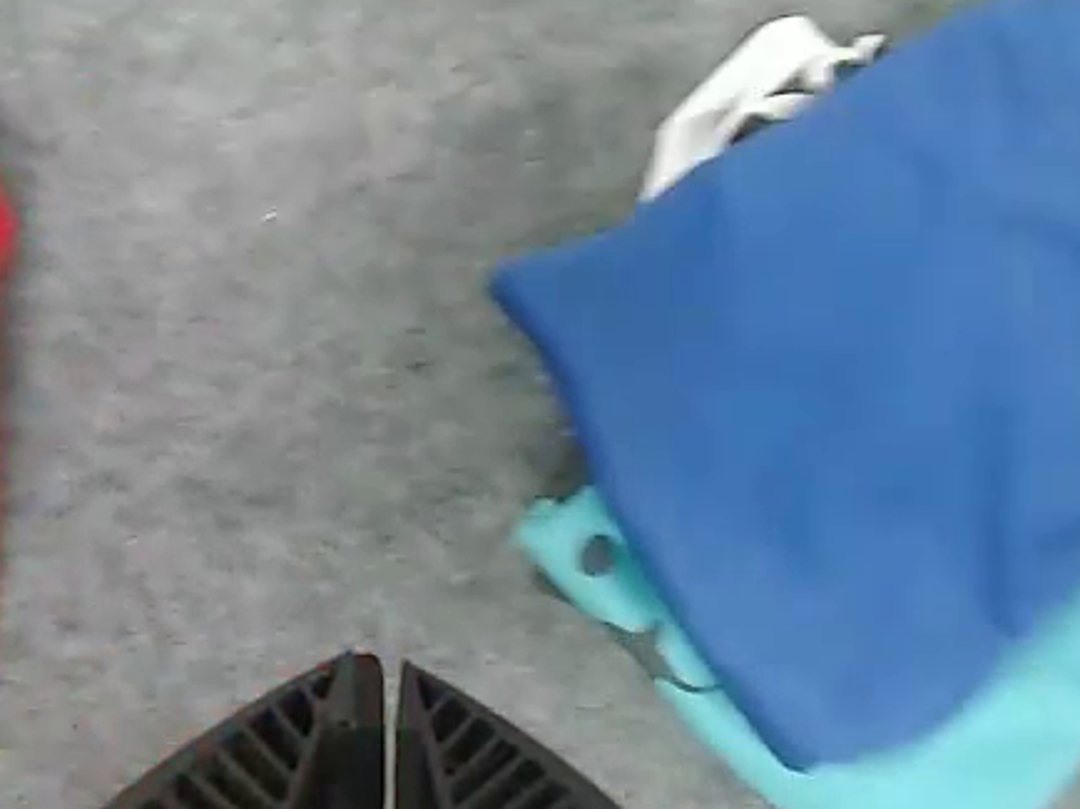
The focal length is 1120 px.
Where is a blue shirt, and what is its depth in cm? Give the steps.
Position in the image: (884, 332)
Edges: (801, 114), (1068, 595)
Size in the image = √((1068 − 801)² + (595 − 114)²) = 550 px
Physical size ≈ 12.7 cm
Distance from the camera = focal length × physical size ÷ size in the image = 1120 × 12.7 ÷ 550 = 25.9 cm
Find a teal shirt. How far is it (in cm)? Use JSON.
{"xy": [931, 777], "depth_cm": 26.5}
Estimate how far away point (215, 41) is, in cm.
29.2
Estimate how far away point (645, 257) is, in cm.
26.6
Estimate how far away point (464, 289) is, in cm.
30.3
